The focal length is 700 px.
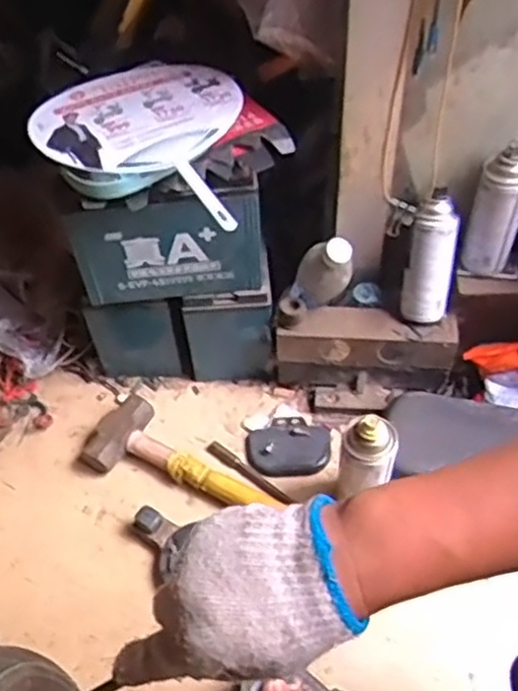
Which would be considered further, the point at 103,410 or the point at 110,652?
the point at 103,410

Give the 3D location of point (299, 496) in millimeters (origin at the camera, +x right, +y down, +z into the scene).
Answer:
(55, 204, 917)

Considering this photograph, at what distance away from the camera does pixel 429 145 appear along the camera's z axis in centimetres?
86.4

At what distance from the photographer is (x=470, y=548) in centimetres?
35.3

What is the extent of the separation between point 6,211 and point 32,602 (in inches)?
23.52

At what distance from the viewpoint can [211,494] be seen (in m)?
0.908

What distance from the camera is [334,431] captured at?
3.248 feet

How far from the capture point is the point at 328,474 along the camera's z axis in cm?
94.9

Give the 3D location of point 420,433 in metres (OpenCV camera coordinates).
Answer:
(0.217, 0.120, 0.925)

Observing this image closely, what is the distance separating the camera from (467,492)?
369 mm

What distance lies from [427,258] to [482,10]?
272 millimetres

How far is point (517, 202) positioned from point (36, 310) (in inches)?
27.51

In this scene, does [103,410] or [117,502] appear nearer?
[117,502]

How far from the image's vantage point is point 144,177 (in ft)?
2.448

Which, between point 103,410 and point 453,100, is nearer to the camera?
point 453,100

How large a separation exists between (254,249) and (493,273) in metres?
0.325

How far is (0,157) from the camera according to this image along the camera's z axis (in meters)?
1.226

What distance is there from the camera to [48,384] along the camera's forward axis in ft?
3.486

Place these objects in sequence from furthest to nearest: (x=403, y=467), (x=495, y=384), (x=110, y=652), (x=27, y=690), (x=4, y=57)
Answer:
(x=4, y=57)
(x=495, y=384)
(x=403, y=467)
(x=110, y=652)
(x=27, y=690)

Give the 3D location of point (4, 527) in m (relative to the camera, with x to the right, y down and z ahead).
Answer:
(-0.338, 0.243, 0.908)

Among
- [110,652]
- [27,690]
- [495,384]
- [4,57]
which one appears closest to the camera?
[27,690]

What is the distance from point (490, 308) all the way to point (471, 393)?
0.137 meters

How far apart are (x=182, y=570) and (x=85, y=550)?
56.2cm
